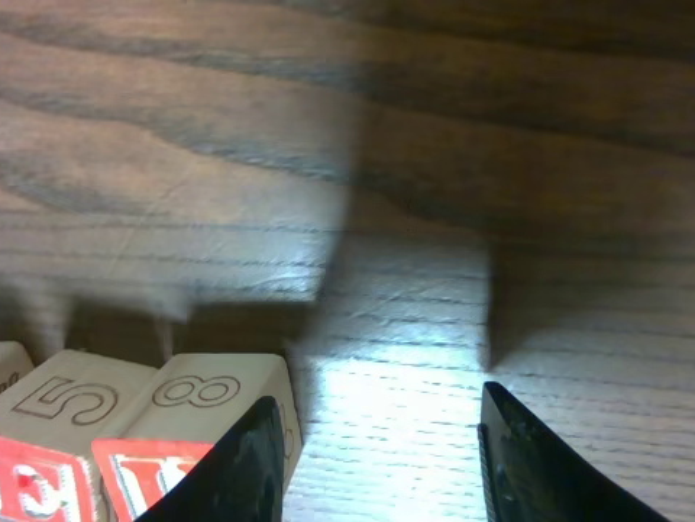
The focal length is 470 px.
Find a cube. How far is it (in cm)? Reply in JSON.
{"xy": [161, 434], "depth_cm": 9.0}
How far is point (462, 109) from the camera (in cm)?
8.6
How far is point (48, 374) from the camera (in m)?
0.113
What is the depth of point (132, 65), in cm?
9.3
